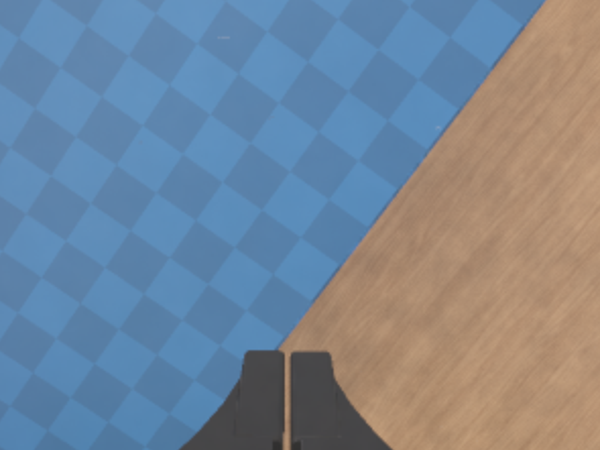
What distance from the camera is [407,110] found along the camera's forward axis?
24.9cm

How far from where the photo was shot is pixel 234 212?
259 mm

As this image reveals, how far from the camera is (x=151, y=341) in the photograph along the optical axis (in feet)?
0.90

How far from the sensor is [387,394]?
949 millimetres

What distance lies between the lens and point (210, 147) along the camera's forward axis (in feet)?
0.83

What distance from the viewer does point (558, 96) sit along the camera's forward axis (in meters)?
0.84

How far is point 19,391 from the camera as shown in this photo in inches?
11.02

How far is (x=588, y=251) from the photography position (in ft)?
2.93
